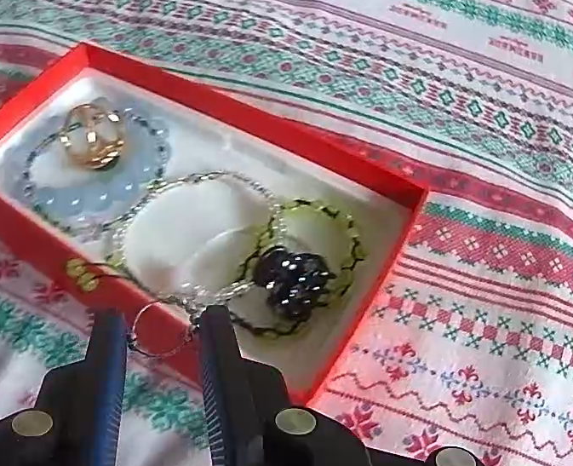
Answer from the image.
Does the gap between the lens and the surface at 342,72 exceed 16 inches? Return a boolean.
false
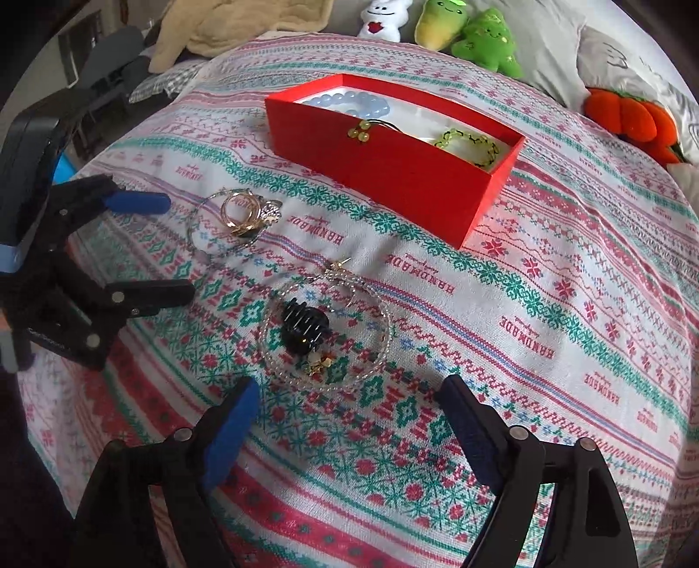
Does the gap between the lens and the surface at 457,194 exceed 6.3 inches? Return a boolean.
false
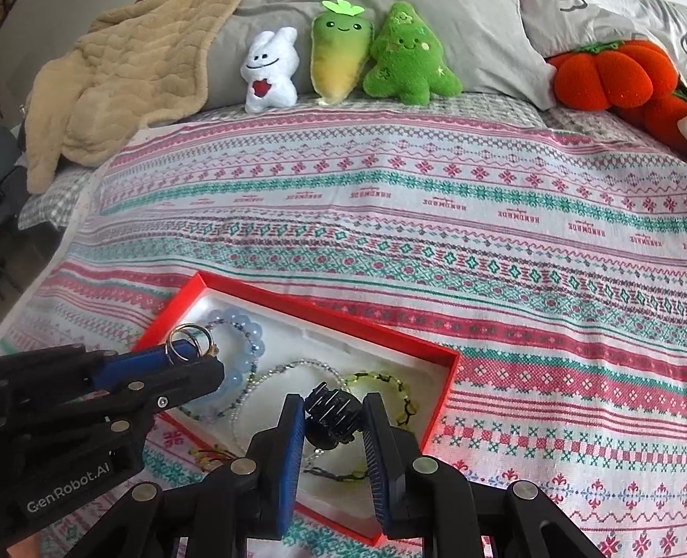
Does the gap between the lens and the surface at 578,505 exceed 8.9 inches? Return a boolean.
false
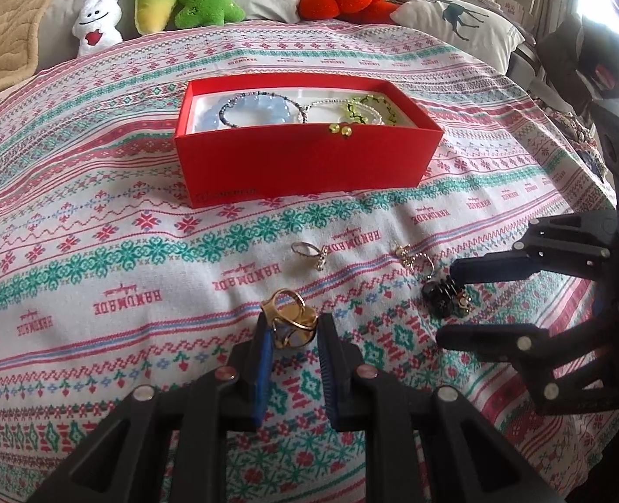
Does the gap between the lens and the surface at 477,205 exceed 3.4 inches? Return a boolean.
true
